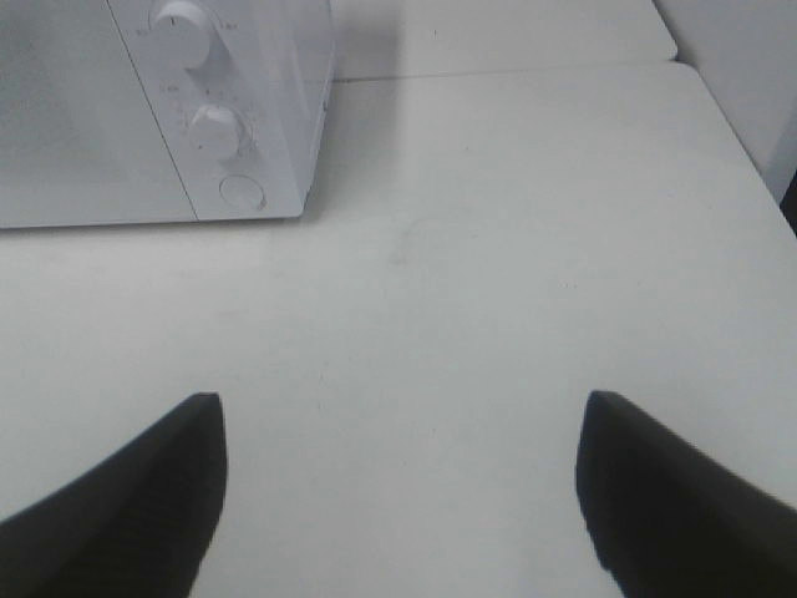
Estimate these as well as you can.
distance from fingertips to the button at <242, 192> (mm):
425
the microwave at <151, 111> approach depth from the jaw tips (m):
0.377
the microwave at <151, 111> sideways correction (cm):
17.5 to the left
